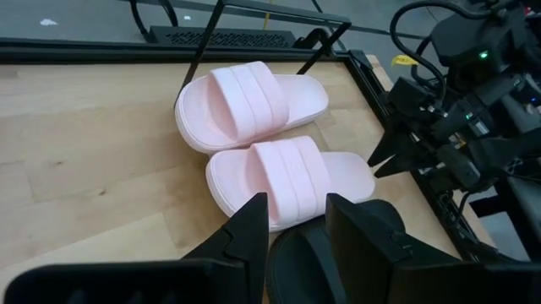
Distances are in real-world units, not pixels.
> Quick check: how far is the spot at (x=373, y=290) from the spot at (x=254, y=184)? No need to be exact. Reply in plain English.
Going straight from the spot at (x=373, y=290) to the spot at (x=254, y=184) covers 24 cm.
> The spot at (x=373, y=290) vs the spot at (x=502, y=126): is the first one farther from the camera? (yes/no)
no
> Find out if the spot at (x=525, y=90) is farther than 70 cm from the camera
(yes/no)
no
